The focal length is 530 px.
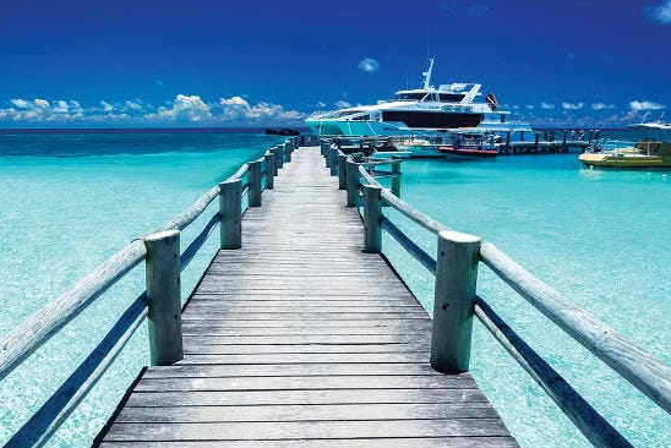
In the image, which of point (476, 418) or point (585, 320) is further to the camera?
point (476, 418)

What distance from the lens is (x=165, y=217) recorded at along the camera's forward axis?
65.2 feet

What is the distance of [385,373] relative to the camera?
3.79 meters

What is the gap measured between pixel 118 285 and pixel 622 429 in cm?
959

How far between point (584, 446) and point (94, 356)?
5125 millimetres

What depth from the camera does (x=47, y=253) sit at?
45.5 ft

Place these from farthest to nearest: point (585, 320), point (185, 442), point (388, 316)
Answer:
point (388, 316) > point (185, 442) > point (585, 320)

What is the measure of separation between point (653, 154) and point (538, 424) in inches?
1760

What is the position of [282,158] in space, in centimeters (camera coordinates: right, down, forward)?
(-219, -264, 2171)

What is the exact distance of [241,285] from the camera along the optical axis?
232 inches

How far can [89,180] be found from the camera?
32.6 meters

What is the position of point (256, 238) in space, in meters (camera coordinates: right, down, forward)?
(-1.28, 0.23, 8.49)

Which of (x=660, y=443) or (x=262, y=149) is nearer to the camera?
(x=660, y=443)

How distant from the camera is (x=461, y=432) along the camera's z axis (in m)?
3.04

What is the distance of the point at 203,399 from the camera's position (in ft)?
10.9

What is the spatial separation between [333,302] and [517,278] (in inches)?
101

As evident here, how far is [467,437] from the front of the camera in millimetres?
2995

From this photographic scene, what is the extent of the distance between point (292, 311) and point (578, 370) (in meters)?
4.51

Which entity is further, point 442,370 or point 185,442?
point 442,370

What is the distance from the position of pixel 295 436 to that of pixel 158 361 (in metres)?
1.33

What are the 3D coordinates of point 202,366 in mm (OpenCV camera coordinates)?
(-973, 1044, 3795)

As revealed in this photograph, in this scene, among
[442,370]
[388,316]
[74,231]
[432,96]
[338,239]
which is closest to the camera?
[442,370]

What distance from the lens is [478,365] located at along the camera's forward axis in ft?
24.4
